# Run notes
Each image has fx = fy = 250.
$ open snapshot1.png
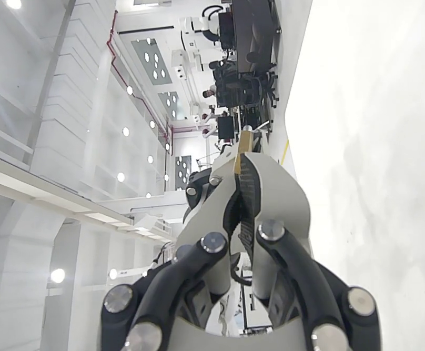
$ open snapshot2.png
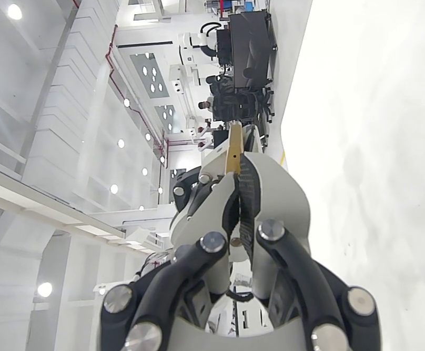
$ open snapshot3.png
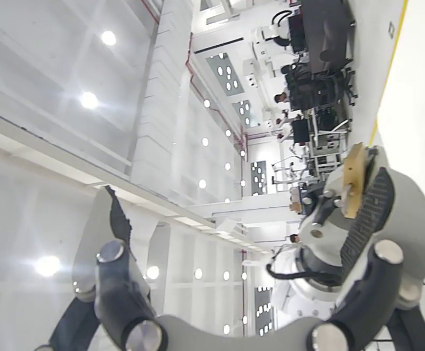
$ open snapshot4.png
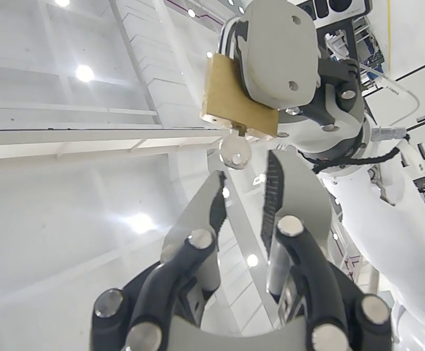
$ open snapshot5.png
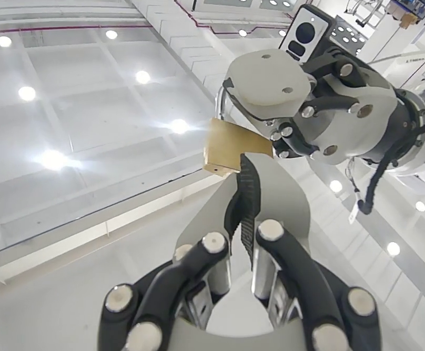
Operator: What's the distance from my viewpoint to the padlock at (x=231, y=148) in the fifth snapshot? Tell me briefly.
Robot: About 6.9 in.
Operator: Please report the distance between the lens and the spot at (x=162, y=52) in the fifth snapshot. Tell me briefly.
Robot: Somewhere near 170.8 in.
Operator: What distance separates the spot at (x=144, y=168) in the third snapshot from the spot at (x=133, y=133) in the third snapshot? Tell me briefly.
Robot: ~34.6 in
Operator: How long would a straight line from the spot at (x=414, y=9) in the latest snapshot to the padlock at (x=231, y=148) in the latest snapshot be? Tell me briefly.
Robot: Somewhere around 222.6 in.
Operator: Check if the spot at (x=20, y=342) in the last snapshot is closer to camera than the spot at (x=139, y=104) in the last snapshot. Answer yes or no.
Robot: yes
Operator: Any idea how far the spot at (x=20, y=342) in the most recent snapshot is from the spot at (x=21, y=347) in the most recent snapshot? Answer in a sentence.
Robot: I'd say 1.7 in.
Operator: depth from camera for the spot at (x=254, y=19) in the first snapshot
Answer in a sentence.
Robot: I'd estimate 142.8 in.
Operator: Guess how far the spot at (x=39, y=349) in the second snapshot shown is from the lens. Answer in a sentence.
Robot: It's roughly 129.9 in from the lens.
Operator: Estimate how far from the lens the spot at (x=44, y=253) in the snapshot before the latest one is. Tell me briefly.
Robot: Roughly 101.0 in from the viewpoint.
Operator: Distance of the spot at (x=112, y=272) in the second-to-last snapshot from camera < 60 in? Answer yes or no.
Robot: no
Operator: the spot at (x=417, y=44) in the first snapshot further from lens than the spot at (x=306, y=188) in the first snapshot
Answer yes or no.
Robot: no
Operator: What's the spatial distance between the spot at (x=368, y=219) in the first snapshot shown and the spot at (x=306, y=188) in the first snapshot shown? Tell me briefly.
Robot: About 10.3 in apart.
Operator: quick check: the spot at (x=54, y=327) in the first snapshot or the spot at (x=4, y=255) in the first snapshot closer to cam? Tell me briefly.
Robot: The spot at (x=4, y=255) in the first snapshot, I think.
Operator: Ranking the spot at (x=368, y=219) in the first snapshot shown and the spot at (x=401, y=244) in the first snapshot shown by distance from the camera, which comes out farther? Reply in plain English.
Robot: Looks like the spot at (x=368, y=219) in the first snapshot shown.
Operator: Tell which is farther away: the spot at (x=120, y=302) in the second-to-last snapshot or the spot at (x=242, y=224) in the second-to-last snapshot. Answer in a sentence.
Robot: The spot at (x=242, y=224) in the second-to-last snapshot is more distant.
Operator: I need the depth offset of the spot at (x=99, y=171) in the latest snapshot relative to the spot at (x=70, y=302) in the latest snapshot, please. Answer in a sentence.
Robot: The spot at (x=99, y=171) in the latest snapshot is farther by 23.4 in.
